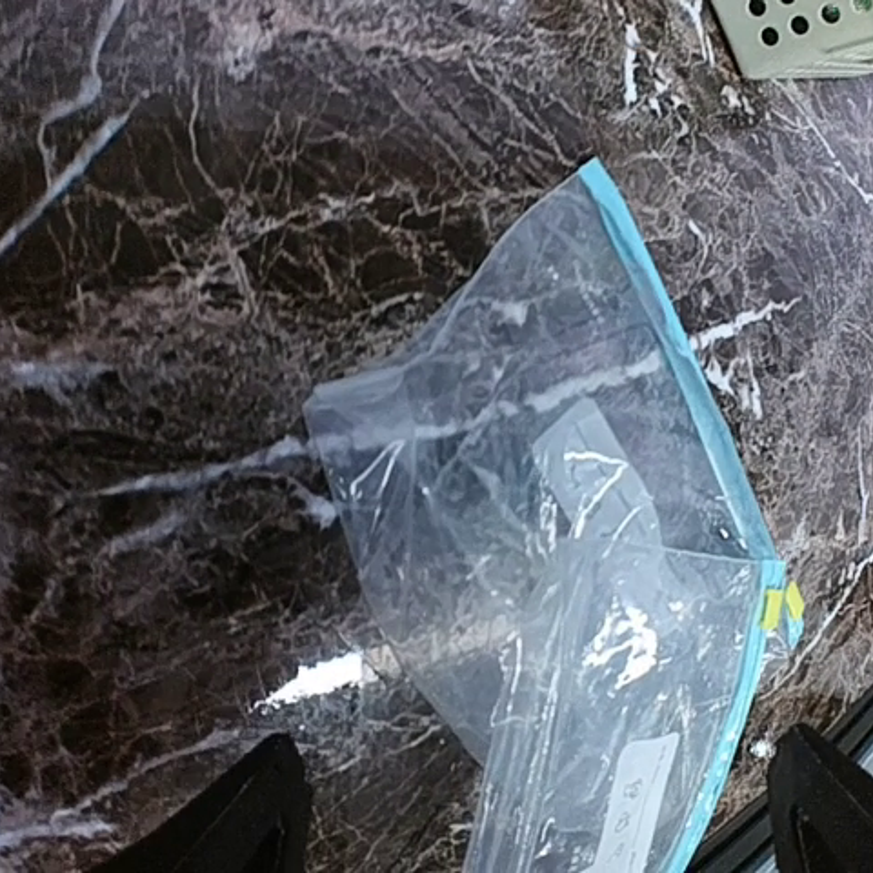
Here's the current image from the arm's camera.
range to the pale green basket @ (779, 37) from gripper tips ... 29 centimeters
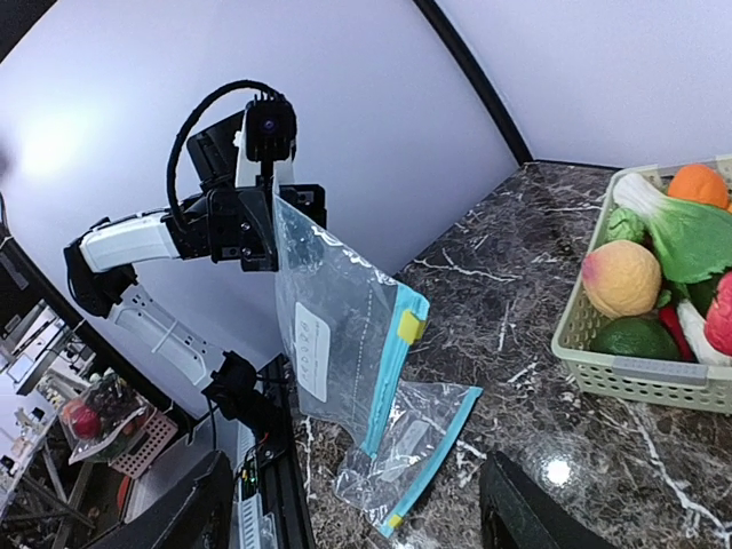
range to the bag @ (430, 412) from gripper tips ... 39 centimeters
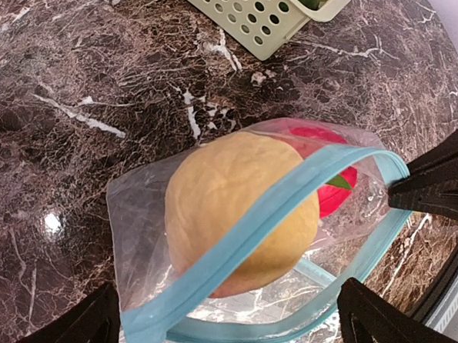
range to the bag @ (165, 304) from gripper tips ... 3 centimeters
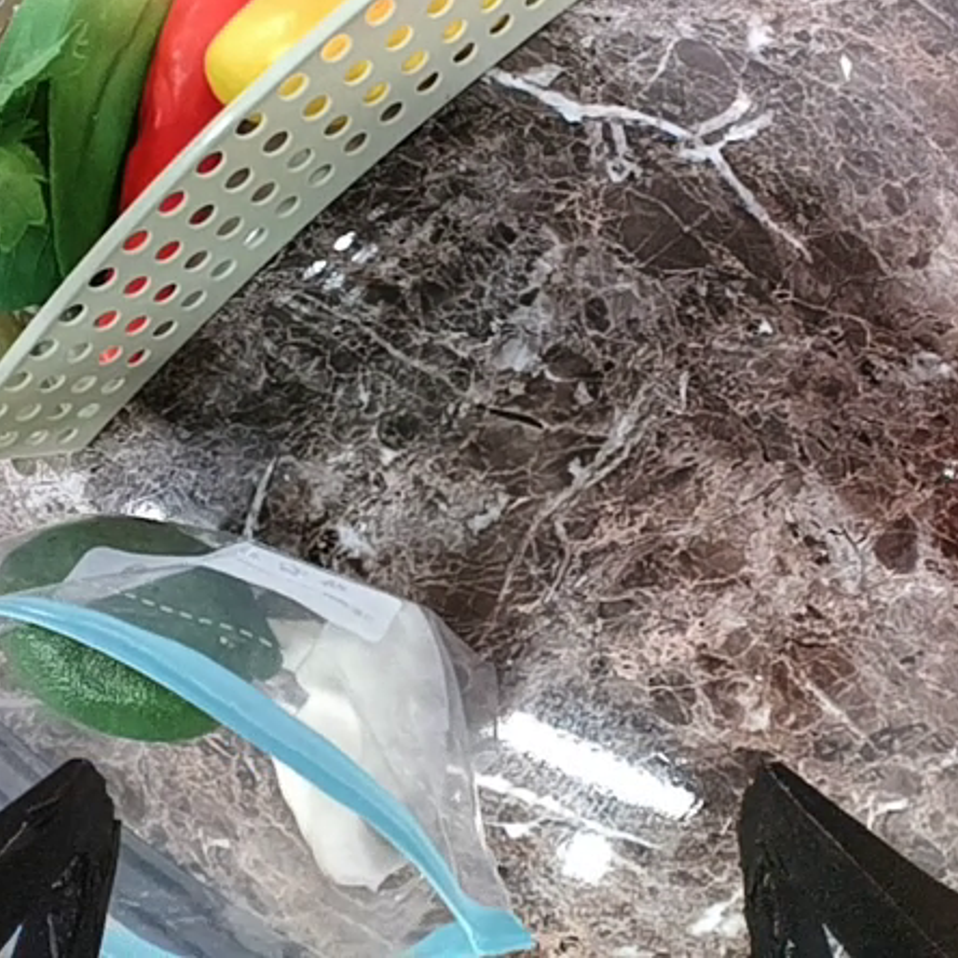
range to the pale green basket @ (1, 387) from gripper tips ... 17 centimeters
